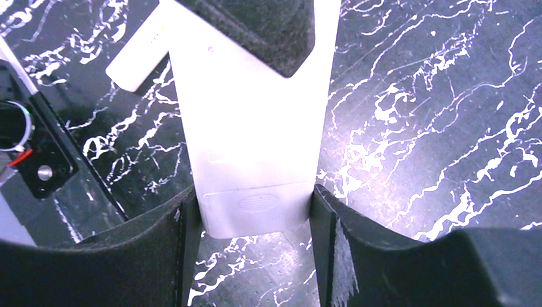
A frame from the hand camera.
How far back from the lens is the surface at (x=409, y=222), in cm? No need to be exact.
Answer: 30 cm
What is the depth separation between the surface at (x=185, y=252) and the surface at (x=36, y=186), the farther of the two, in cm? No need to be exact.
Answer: 26 cm
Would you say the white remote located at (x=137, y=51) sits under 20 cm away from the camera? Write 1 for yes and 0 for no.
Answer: 0
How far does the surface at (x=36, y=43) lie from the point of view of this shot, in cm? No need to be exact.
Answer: 38 cm
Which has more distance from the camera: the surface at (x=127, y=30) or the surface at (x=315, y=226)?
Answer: the surface at (x=127, y=30)
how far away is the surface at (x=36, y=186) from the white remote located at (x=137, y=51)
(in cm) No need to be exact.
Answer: 23 cm
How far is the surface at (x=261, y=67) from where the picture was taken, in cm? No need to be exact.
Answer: 9 cm
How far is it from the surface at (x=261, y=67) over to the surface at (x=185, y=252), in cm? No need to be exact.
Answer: 7 cm
